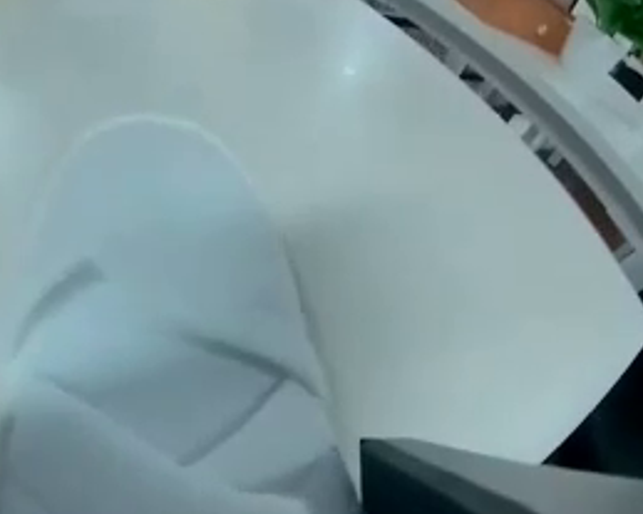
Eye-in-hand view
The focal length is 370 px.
Depth ordering question: pixel (433, 137) in front of pixel (356, 150) relative to the camera? Answer: no
Depth ordering question: pixel (400, 110) in front of pixel (319, 189) relative to the camera? Answer: no
Need depth of pixel (400, 145) from the camera. Answer: about 28.1 centimeters
Let me know the depth of pixel (413, 147). Answer: about 28.5 centimeters
So how far away from us is pixel (314, 78) in this picture? Answer: about 29.6 centimeters
Length of the straight line joining pixel (400, 110) and pixel (433, 137)? Answer: about 3.4 centimeters
